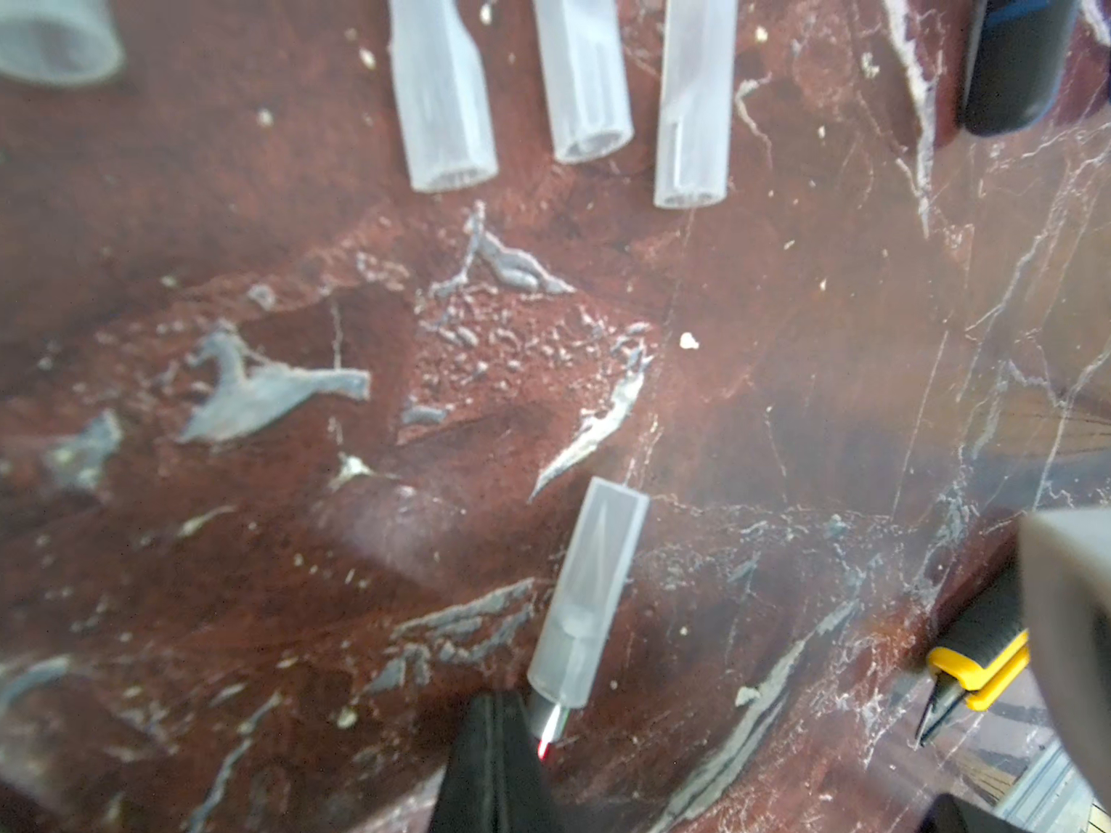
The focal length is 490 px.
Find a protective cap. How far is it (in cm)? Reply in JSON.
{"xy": [589, 597], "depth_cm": 9.9}
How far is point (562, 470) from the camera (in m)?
0.097
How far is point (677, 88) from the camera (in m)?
0.087
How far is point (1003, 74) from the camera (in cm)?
13.0
